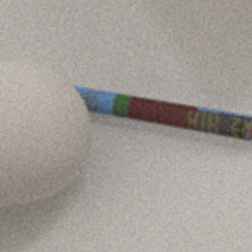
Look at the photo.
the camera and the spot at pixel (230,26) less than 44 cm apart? Yep
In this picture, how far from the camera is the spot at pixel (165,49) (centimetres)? 23.6
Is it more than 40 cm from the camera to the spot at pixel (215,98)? Nope
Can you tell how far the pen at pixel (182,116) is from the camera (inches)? 8.1
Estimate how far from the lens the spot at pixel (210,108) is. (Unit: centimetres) 21.4
